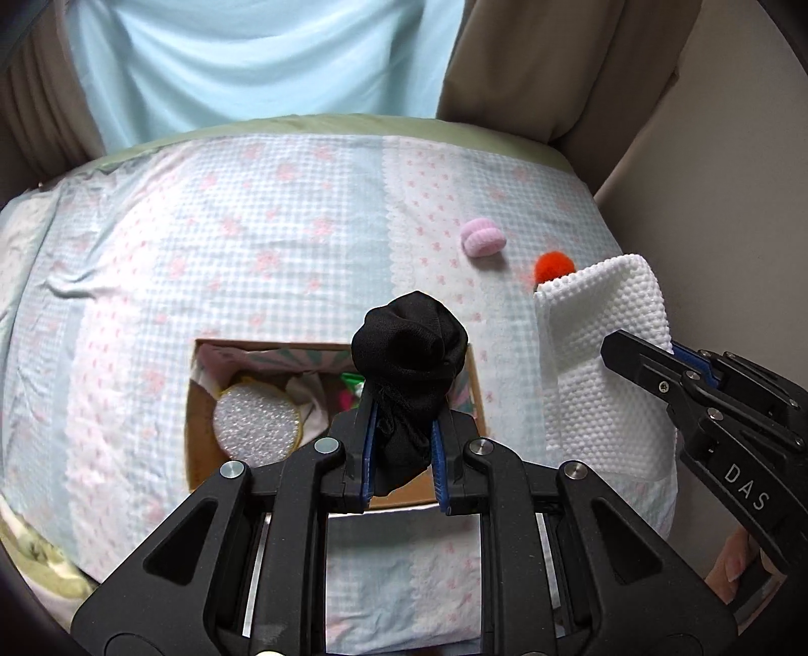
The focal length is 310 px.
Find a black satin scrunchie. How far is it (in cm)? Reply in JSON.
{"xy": [408, 351], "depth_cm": 9.4}
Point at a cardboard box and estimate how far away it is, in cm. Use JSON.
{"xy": [273, 358], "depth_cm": 33.3}
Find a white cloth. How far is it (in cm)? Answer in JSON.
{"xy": [604, 422], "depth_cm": 12.5}
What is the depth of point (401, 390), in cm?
9.5
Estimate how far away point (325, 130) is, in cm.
60.8
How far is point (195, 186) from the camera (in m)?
0.50
